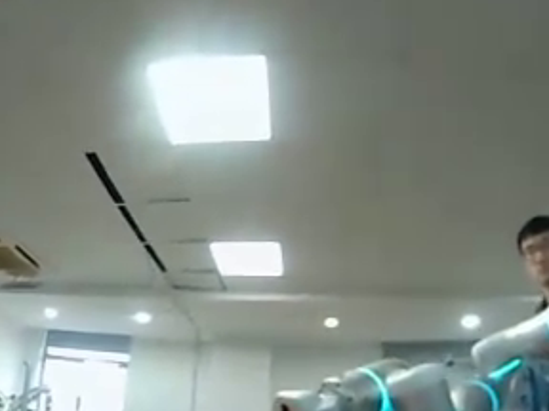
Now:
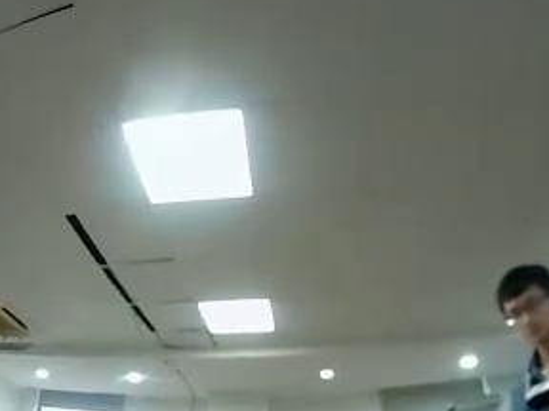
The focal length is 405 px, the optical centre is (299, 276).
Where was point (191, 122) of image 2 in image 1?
[215, 66]
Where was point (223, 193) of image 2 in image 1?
[242, 136]
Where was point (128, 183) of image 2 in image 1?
[150, 124]
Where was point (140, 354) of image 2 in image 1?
[149, 295]
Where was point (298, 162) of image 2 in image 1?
[316, 110]
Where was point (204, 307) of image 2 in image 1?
[216, 248]
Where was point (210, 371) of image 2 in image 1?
[217, 314]
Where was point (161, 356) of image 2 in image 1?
[170, 297]
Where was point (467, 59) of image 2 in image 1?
[486, 24]
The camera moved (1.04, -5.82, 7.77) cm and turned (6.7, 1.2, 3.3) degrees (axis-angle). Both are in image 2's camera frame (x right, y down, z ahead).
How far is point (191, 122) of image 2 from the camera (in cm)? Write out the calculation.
Match in image 1: (215, 66)
Lens distortion: too large to triangulate
Depth ≈ 172.3 cm
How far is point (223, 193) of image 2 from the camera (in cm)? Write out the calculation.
Match in image 1: (242, 136)
Lens distortion: too large to triangulate
Depth ≈ 215.0 cm
